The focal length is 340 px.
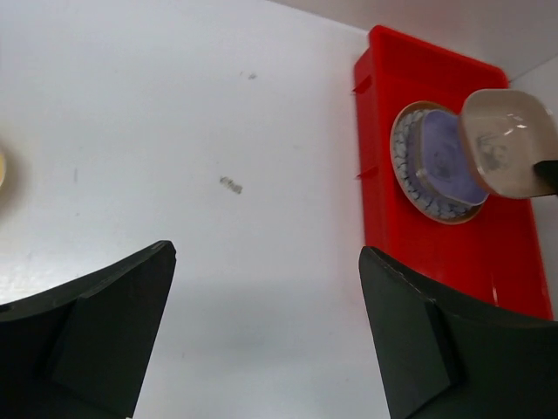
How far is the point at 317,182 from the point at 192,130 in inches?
7.23

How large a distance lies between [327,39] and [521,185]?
0.361 metres

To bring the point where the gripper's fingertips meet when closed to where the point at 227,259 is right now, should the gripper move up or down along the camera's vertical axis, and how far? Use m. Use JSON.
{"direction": "down", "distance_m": 0.040}

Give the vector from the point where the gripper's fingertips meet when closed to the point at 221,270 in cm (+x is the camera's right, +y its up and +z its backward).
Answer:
(-6.3, -5.1, -25.7)

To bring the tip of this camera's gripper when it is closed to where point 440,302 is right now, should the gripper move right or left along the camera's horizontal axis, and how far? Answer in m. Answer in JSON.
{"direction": "right", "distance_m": 0.046}

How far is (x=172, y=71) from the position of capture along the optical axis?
0.442m

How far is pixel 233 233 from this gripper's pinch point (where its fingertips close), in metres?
0.278

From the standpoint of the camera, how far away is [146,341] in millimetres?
121

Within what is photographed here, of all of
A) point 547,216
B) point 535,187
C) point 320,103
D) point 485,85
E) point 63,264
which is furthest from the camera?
point 547,216

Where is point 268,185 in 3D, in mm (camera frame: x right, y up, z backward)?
(-13, 36, -456)

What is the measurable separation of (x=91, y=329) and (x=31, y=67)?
0.417 metres

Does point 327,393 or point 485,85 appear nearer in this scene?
point 327,393

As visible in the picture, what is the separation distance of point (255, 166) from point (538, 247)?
1.482ft

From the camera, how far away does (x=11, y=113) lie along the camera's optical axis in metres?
0.361

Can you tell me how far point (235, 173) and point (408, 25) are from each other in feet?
1.391

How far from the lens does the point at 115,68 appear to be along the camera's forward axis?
1.357 ft

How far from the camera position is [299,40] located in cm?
53.5

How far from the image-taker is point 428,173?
49.1cm

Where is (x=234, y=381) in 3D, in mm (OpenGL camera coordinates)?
(-50, -189, -383)

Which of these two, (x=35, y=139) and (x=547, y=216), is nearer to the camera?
(x=35, y=139)

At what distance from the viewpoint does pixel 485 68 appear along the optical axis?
580 mm

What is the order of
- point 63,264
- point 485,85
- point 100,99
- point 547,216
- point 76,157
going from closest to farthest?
point 63,264, point 76,157, point 100,99, point 485,85, point 547,216

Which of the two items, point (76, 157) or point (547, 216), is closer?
point (76, 157)

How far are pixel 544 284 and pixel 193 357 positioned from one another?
51.2cm

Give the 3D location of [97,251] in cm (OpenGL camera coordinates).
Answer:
(-19.3, -4.2, -36.1)

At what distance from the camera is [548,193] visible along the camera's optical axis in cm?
41.5

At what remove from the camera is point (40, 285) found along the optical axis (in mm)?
336
